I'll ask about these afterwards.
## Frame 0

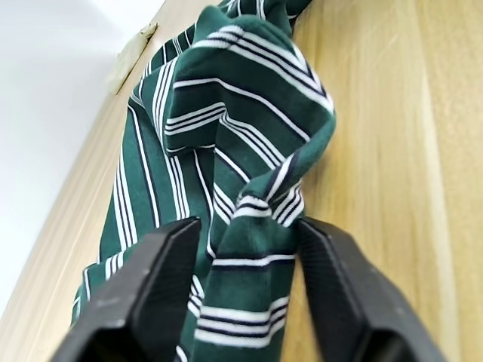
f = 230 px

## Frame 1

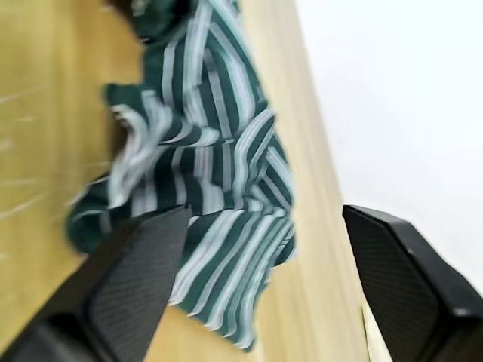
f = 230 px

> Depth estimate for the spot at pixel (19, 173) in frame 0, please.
approx. 54.3 centimeters
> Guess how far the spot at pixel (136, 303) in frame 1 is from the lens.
approx. 6.1 centimeters
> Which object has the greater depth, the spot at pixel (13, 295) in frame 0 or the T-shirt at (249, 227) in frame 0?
the spot at pixel (13, 295) in frame 0
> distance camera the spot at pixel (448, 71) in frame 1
approx. 57.1 centimeters
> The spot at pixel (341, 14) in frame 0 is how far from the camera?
approx. 14.9 centimeters
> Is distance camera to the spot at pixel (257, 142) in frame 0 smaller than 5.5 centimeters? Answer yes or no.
no
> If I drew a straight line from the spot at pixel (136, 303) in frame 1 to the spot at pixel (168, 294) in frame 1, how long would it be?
approx. 2.0 centimeters
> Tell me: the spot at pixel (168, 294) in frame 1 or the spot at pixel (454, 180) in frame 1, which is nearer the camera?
the spot at pixel (168, 294) in frame 1
